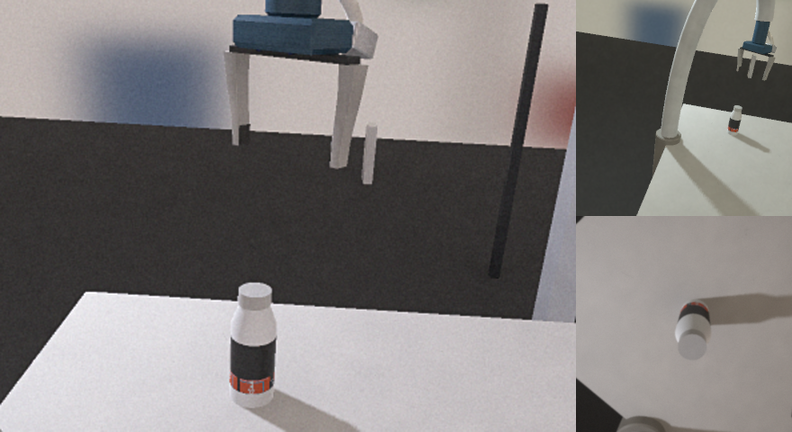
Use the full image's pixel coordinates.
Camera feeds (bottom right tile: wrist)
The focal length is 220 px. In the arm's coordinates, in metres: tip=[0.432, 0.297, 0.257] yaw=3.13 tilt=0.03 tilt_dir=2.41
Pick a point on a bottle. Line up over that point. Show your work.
Bottle: at (693, 330)
Spot straight below the gripper: (695, 291)
Gap right in the image ≈ -0.001 m
Gap up in the image ≈ -0.018 m
Image right, in the arm's axes = (cos(yaw), sin(yaw)) = (cos(3.13), sin(3.13)) = (-1.000, 0.012)
Image up, in the arm's axes = (-sin(yaw), cos(yaw)) = (-0.012, -1.000)
Move = gap right · image right + gap up · image up = -0.001 · (-1.000, 0.012) + (-0.018) · (-0.012, -1.000) = (0.001, 0.018) m
Goal = tip + move = (0.432, 0.297) + (0.001, 0.018) = (0.433, 0.315) m
Distance to move = √(0.001² + 0.018²) = 0.018 m
Lined up before moving (within 0.02 m)? 0.018 < 0.02, so yes
